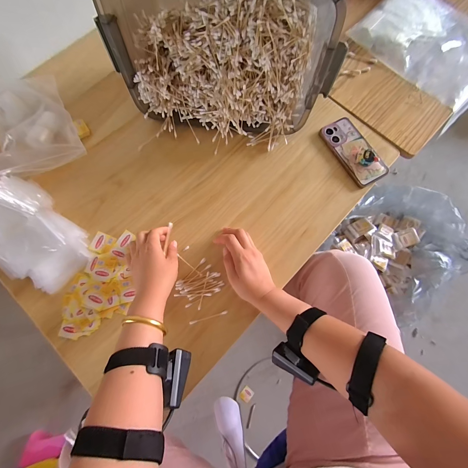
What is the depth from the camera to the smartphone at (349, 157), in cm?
51.2
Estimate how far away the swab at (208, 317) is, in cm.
43.1
